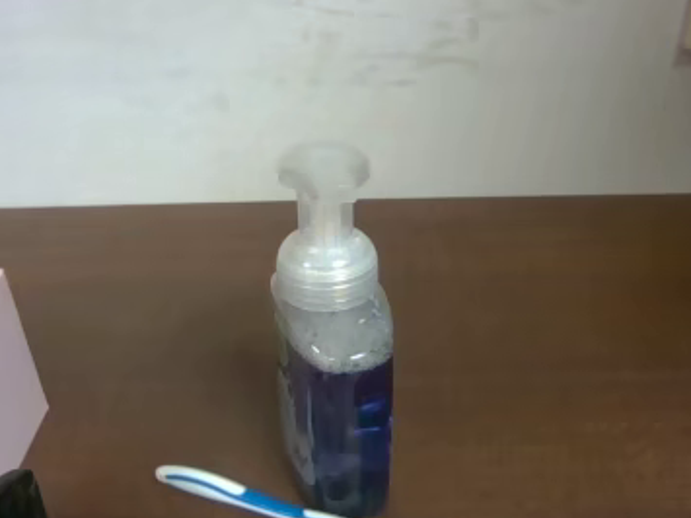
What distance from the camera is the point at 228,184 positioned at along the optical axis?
0.624 meters

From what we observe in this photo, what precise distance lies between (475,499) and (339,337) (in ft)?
0.403

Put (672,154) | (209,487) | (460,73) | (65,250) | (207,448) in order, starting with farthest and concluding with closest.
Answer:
(672,154)
(460,73)
(65,250)
(207,448)
(209,487)

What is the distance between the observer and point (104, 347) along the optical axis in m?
0.414

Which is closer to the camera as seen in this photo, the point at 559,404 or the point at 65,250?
the point at 559,404

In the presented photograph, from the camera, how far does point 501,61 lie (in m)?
0.575

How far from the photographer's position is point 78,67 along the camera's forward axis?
0.563 metres

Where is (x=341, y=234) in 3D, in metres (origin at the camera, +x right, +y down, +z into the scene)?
(-0.002, -0.009, 0.240)

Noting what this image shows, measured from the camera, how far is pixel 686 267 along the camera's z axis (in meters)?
0.509

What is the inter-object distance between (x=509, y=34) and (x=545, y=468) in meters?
0.394

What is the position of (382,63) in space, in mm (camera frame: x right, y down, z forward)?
(33, -176, 572)

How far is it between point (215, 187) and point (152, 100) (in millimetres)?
100

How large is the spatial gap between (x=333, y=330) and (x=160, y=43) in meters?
0.411

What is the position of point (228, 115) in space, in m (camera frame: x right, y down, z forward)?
(-0.109, -0.133, 0.591)

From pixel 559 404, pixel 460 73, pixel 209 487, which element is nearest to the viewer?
pixel 209 487

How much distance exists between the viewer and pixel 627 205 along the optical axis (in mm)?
618

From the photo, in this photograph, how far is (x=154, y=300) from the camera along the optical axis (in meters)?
0.466

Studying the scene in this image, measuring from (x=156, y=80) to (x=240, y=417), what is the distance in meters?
0.349

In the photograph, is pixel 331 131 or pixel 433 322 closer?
pixel 433 322

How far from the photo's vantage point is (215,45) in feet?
1.834

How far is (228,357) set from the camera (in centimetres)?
40.5

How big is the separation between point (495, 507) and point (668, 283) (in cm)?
27.9

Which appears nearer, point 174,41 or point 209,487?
point 209,487
